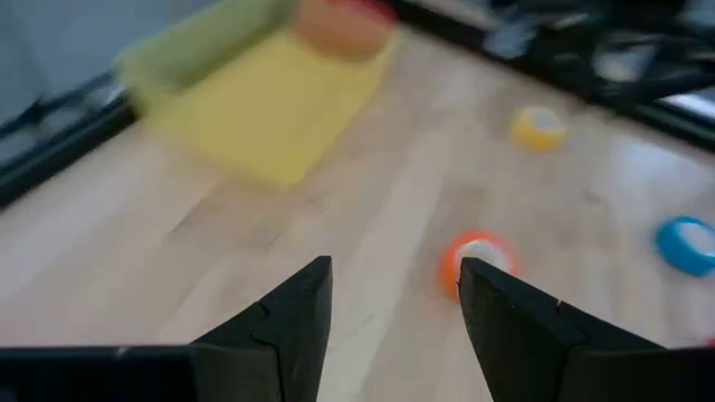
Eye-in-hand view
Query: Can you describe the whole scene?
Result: Two black gripper fingers reach in from the bottom over a pale wooden tabletop. Orange, yellow and blue rolls resembling tape are scattered in the middle and to the right, while a yellow sheet-like item with a greenish edge and a reddish object sit at the upper left. The background is blurry, with dark rails or frame parts along the table's edges.
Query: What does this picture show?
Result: A robot gripper is poised over a light wooden surface with several colourful rolls that look like tape.
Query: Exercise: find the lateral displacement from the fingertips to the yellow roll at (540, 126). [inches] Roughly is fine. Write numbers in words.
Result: eight inches right
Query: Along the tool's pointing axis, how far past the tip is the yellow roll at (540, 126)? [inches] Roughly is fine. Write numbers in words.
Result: fourteen inches
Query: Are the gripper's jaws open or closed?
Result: Open
